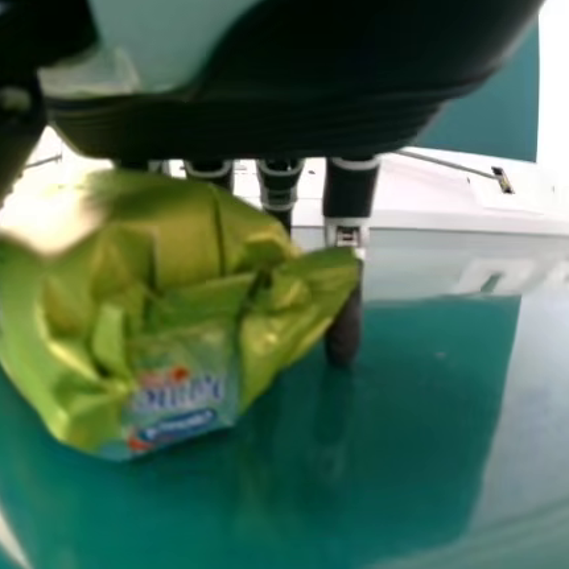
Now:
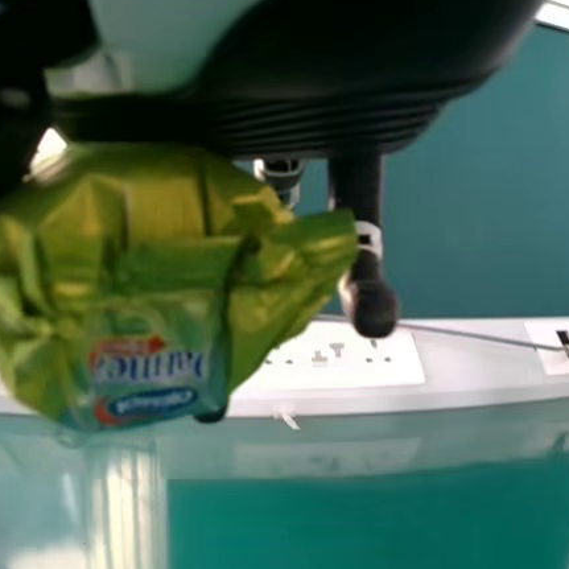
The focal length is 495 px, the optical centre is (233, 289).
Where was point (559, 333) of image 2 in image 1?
[494, 169]
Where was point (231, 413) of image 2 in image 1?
hidden
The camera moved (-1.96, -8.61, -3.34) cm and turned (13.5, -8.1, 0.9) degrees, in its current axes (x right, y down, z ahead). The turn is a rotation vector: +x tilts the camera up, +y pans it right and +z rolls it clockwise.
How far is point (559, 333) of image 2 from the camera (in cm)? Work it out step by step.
Same point in image 1: (494, 169)
Lens distortion: too large to triangulate
Depth ≈ 59.7 cm
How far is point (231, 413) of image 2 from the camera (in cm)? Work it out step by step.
Same point in image 1: hidden, so can't triangulate
Depth ≈ 51.9 cm
